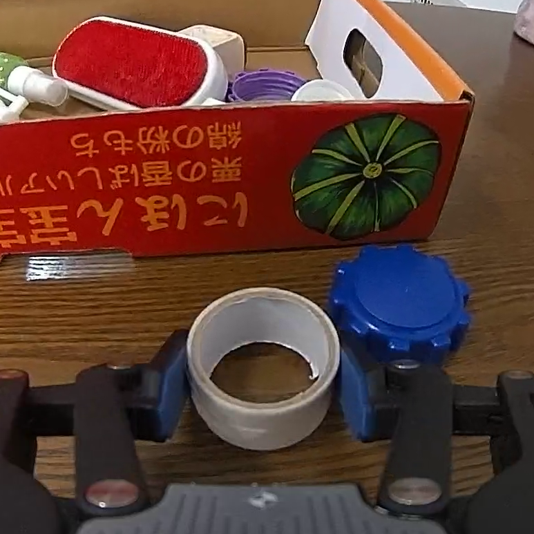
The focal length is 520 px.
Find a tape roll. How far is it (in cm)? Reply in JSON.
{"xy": [281, 317], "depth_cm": 15.8}
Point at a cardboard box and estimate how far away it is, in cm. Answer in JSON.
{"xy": [242, 177], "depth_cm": 18.7}
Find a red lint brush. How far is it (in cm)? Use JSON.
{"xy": [116, 65], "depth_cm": 28.2}
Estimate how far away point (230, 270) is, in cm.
20.8
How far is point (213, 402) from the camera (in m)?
0.13
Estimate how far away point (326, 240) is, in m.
0.21
